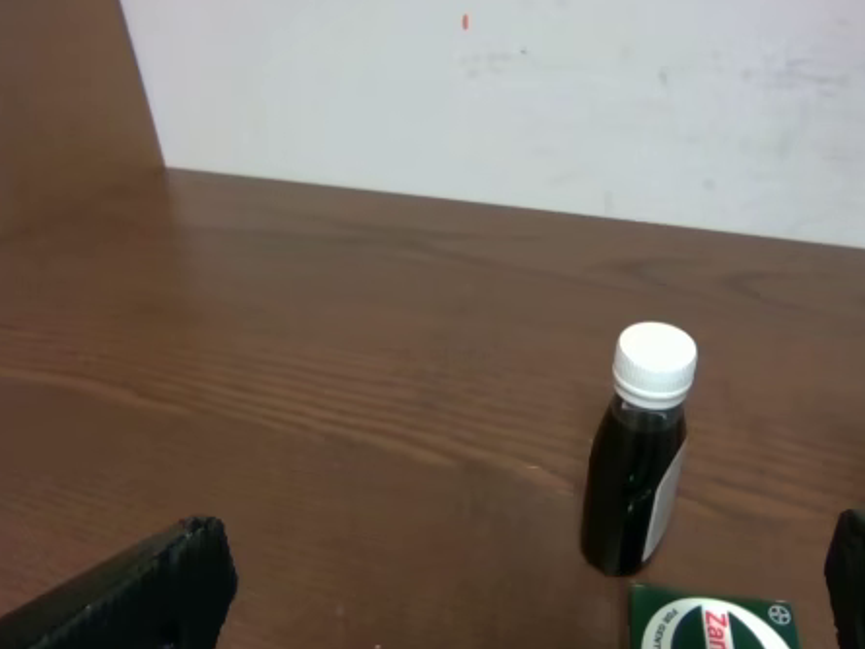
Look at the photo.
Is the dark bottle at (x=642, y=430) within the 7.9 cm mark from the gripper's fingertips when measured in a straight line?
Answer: No
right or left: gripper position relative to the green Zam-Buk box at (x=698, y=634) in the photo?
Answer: Left
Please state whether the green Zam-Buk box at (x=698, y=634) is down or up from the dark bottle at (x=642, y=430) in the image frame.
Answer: Down
